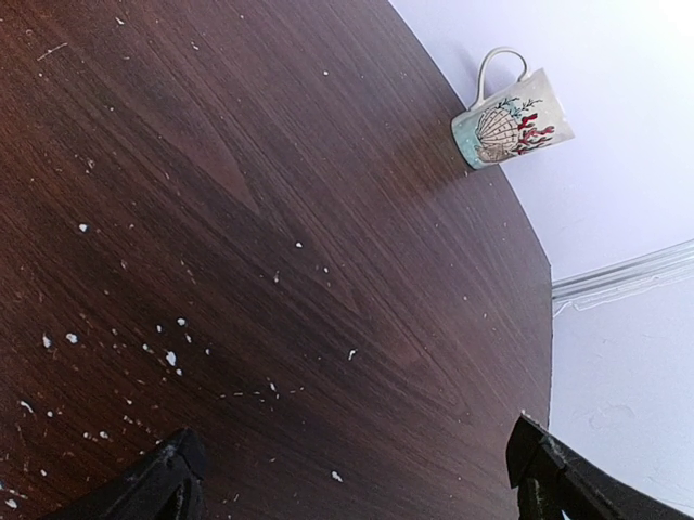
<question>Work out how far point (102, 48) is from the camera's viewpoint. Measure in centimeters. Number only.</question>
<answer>13.0</answer>
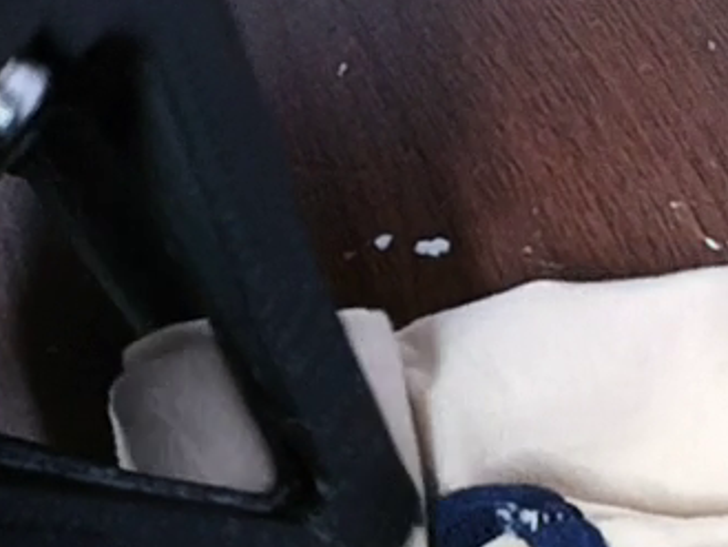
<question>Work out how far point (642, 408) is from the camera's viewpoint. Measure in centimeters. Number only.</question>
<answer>8.2</answer>
